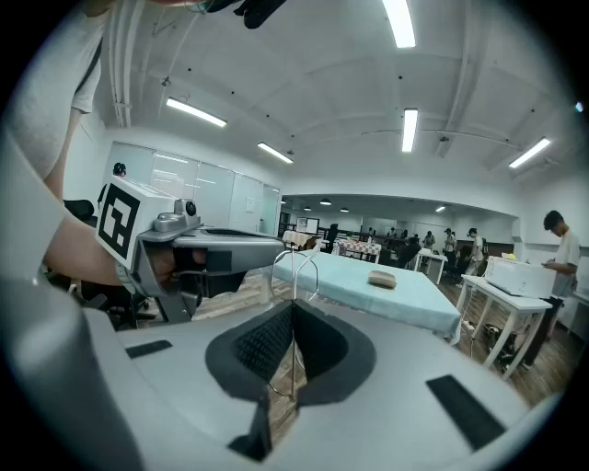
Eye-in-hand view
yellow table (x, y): Not in frame
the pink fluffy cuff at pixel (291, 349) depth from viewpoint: Not in this picture
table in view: Yes
